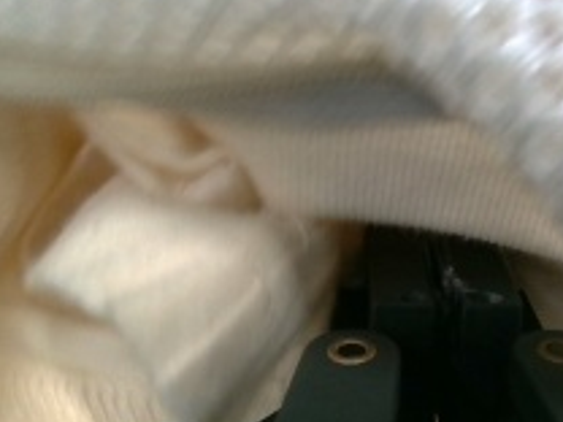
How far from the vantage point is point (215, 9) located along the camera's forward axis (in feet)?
0.255

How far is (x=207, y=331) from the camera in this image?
0.293ft

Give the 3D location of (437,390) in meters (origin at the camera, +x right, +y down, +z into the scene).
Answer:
(0.022, 0.025, 0.080)

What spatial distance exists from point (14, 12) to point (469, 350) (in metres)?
0.076

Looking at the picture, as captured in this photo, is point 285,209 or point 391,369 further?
point 285,209

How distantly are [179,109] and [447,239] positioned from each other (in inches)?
1.74

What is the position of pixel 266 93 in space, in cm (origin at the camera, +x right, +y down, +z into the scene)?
(-0.2, -1.6, 8.3)

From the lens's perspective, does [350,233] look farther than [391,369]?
Yes

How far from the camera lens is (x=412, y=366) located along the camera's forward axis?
0.077 metres

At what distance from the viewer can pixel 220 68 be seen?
0.265 feet

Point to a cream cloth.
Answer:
(128,323)

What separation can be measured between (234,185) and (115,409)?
43 millimetres

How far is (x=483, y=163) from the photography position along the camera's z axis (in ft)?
0.253

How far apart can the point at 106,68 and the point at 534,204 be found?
61 mm

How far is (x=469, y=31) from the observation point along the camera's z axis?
0.229ft

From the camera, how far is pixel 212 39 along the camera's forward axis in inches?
3.12

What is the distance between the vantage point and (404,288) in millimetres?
79
